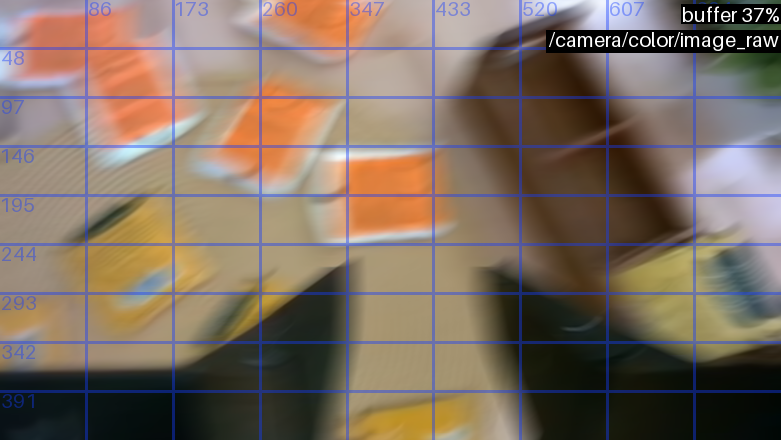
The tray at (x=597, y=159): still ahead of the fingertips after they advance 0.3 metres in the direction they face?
No

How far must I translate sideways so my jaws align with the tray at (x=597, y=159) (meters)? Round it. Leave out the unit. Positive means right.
0.14

